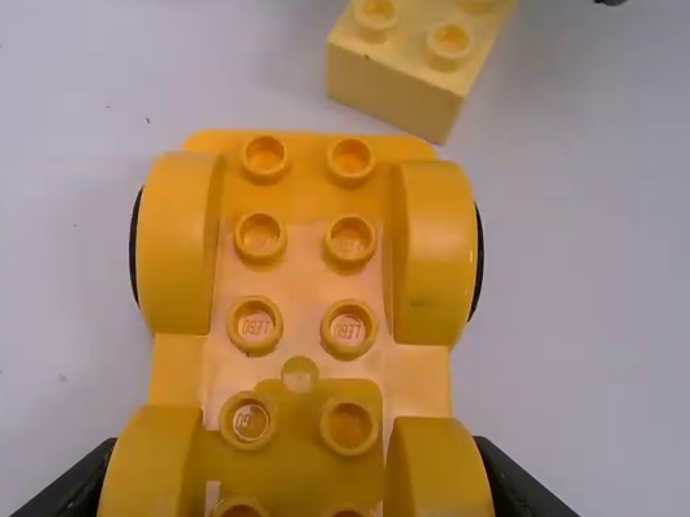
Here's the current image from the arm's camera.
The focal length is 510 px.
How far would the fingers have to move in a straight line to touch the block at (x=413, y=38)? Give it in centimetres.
9.2 centimetres
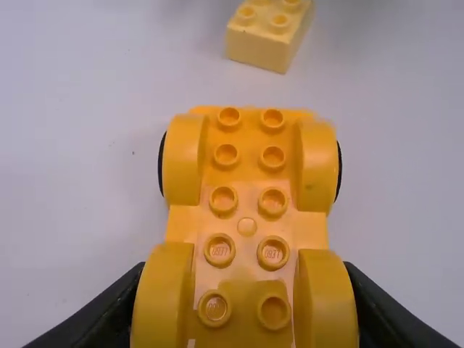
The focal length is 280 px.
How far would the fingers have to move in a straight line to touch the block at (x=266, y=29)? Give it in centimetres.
11.1 centimetres
